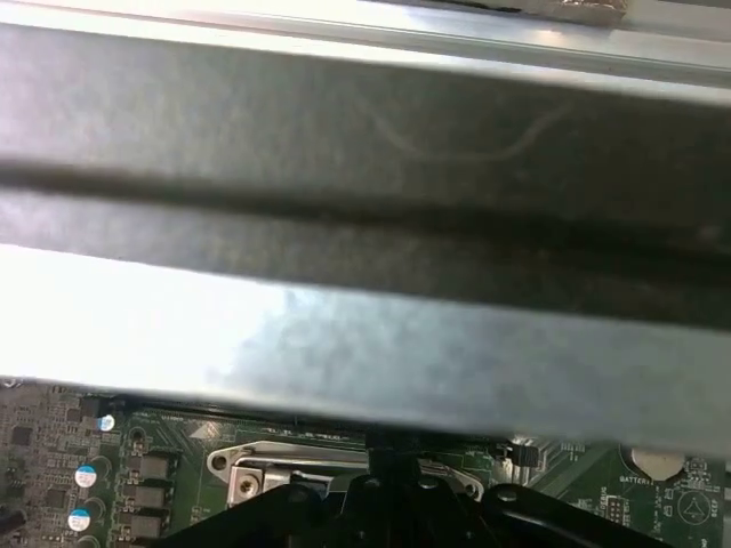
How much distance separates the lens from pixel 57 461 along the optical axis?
0.553ft

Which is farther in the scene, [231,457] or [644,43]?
[644,43]

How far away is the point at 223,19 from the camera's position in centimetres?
20.8

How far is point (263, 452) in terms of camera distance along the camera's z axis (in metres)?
0.168

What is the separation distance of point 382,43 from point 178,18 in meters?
0.095

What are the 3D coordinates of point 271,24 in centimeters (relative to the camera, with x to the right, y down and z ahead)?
(-4.4, -11.9, 20.9)

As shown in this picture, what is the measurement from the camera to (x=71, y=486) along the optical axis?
0.168 meters

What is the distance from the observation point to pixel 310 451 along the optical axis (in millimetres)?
168

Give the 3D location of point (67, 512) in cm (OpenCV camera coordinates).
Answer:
(-11.1, 8.7, 16.7)

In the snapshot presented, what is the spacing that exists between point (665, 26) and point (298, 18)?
0.565ft

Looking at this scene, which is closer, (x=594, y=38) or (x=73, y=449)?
(x=73, y=449)

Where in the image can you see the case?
(367, 227)

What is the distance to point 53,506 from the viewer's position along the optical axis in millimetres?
167

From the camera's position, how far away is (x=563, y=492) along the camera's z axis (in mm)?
170

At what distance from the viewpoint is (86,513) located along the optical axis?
16.0cm

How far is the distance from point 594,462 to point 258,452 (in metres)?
0.127

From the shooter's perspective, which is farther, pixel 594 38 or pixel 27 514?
pixel 594 38

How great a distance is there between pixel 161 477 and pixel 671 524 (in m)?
0.192
